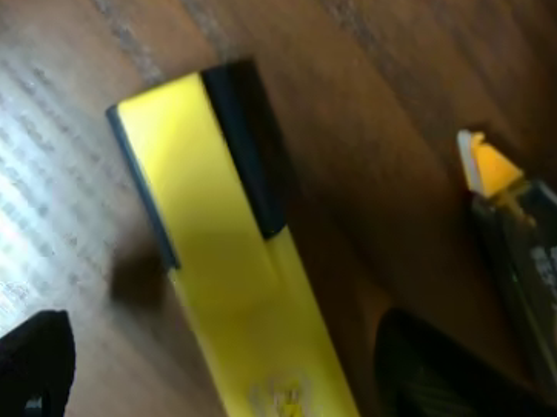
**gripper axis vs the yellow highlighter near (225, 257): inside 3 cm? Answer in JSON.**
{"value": true}

